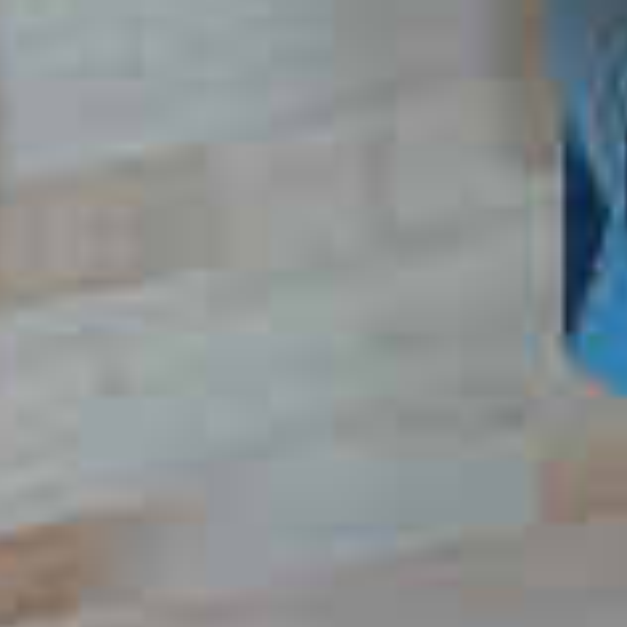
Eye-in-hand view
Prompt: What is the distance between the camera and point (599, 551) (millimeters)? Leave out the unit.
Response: 388

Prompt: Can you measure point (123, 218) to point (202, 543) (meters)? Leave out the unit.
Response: 0.104

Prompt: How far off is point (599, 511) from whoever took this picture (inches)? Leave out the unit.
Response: 15.0

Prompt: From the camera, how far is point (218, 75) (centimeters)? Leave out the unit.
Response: 33.0

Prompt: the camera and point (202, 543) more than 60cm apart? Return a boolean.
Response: false

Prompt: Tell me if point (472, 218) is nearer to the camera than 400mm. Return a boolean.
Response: true

